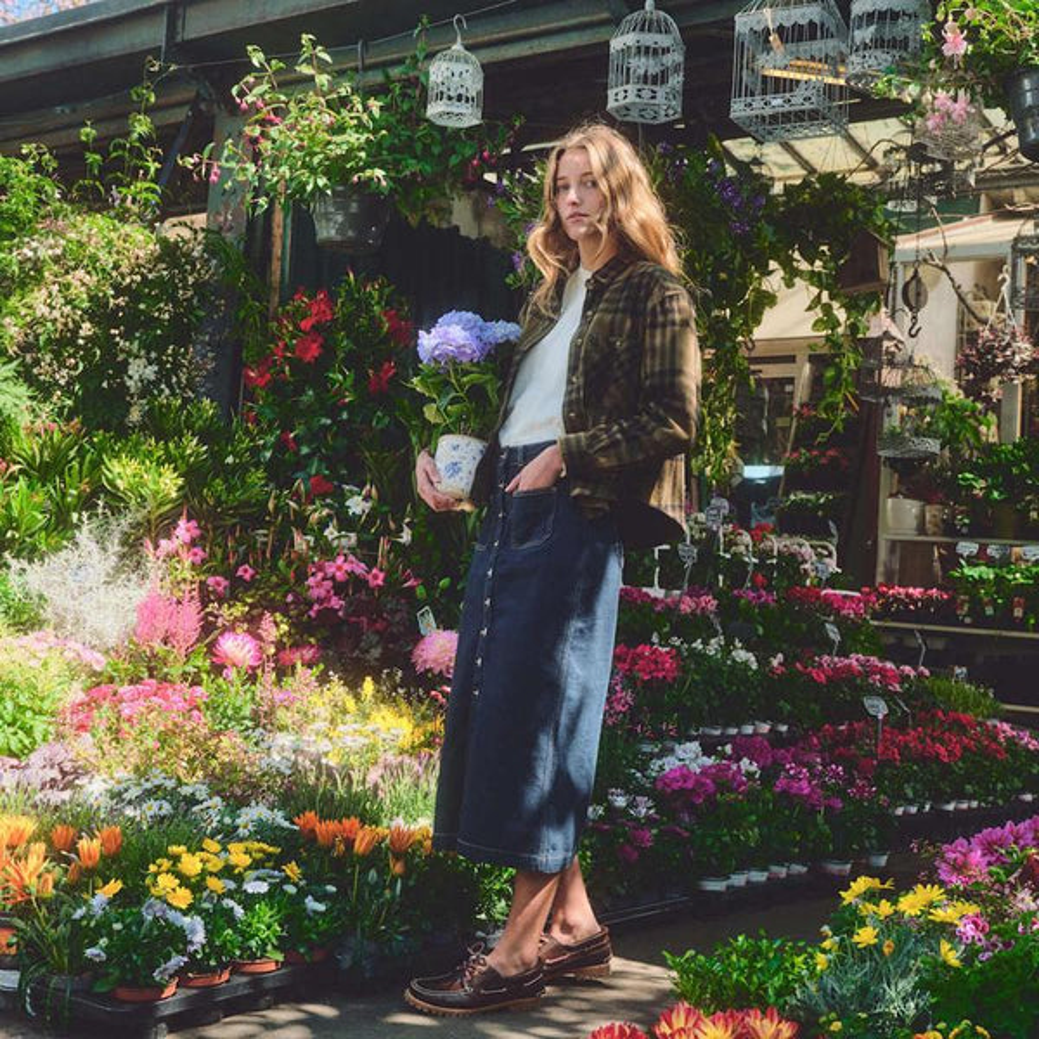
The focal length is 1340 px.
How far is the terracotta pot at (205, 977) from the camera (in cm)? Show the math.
Edge pixels: (179, 983), (230, 975)
Physical size ≈ 12.1 cm
Size in pixels = √((230 − 179)² + (983 − 975)²) = 52 px
Distance = focal length × physical size ÷ size in pixels = 1340 × 12.1 ÷ 52 = 311.8 cm
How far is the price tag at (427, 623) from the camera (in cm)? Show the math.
Edge pixels: (422, 607), (429, 635)
Physical size ≈ 12.5 cm
Size in pixels = √((429 − 422)² + (635 − 607)²) = 29 px
Distance = focal length × physical size ÷ size in pixels = 1340 × 12.5 ÷ 29 = 577.6 cm
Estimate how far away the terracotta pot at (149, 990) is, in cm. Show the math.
Edge pixels: (112, 997), (177, 988)
Physical size ≈ 14.5 cm
Size in pixels = √((177 − 112)² + (997 − 988)²) = 66 px
Distance = focal length × physical size ÷ size in pixels = 1340 × 14.5 ÷ 66 = 294.4 cm
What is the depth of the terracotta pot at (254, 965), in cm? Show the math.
Edge pixels: (233, 969), (281, 963)
Physical size ≈ 11.6 cm
Size in pixels = √((281 − 233)² + (969 − 963)²) = 48 px
Distance = focal length × physical size ÷ size in pixels = 1340 × 11.6 ÷ 48 = 323.8 cm
